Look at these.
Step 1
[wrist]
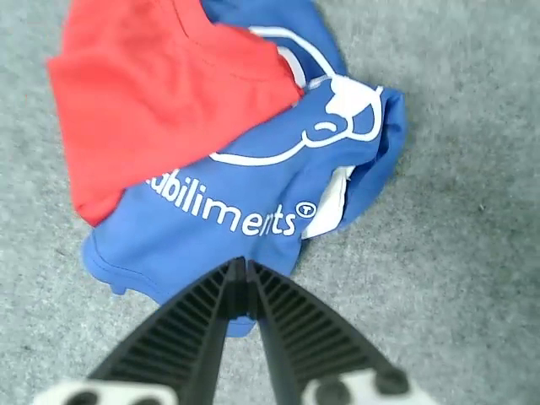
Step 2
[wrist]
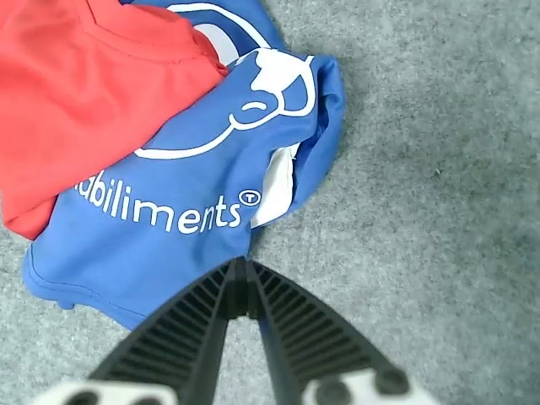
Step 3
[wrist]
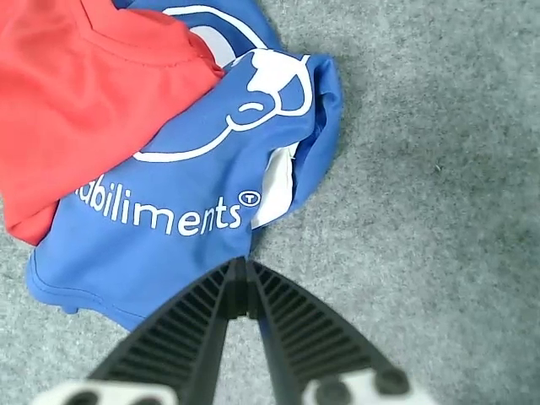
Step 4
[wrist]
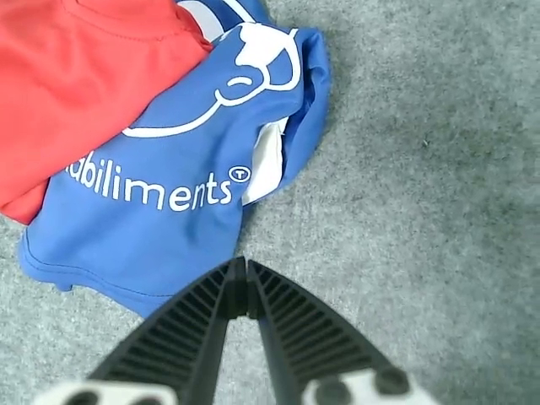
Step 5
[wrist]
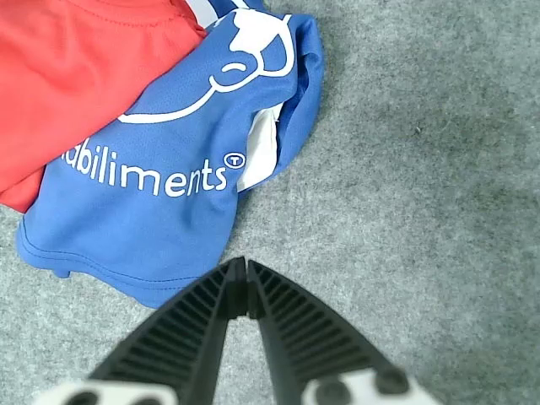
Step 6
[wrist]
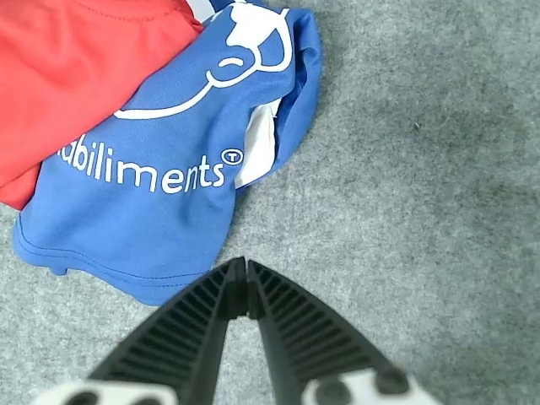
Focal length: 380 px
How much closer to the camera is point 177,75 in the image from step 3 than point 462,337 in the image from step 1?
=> 7 cm
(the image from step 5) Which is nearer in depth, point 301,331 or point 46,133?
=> point 301,331
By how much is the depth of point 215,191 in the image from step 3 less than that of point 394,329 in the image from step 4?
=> 5 cm
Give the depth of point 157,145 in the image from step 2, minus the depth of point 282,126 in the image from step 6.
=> -4 cm
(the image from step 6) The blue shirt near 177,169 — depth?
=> 20 cm
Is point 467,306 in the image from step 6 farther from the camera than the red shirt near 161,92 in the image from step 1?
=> yes
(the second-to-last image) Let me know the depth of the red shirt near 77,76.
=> 19 cm
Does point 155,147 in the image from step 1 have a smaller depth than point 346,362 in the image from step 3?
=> no
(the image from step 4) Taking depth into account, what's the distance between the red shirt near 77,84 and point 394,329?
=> 24 cm
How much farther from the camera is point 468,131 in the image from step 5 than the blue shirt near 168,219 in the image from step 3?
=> 5 cm
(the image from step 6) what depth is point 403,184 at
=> 25 cm
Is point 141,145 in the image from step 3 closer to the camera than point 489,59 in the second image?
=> yes
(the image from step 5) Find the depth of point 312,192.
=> 26 cm
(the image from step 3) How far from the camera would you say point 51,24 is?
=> 22 cm
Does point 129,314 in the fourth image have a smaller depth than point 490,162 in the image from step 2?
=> no
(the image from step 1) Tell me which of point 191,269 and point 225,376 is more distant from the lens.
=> point 225,376
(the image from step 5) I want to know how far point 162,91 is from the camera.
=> 19 cm
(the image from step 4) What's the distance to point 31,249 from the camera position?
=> 24 cm
